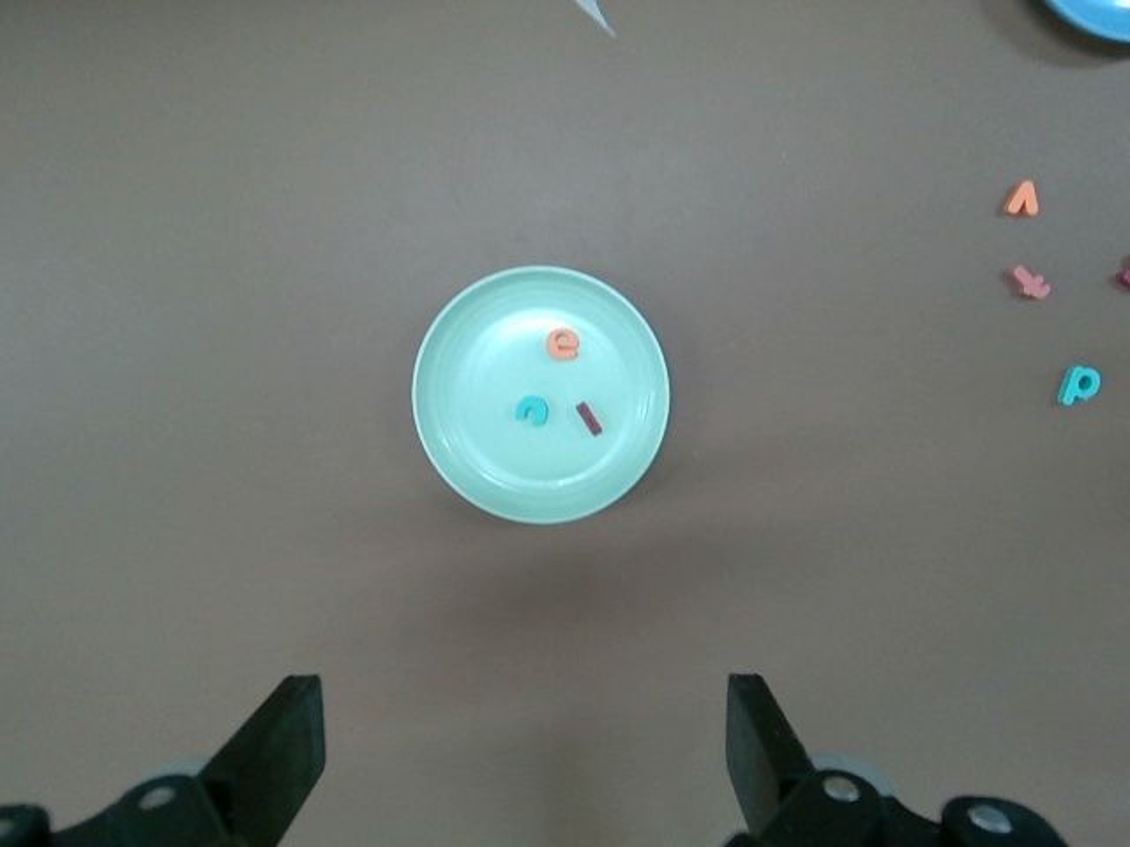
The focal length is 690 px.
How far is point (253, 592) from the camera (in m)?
0.58
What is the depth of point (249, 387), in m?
0.55
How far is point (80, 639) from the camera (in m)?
0.58
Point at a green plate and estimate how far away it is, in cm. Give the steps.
Location: (488, 374)
Edges: (541, 267), (541, 523)
Span in pixels = 523 − 267 = 256 px
True span ≈ 19.7 cm
Distance from the camera = focal length × true span / span in pixels = 690 × 19.7 / 256 = 53.1 cm
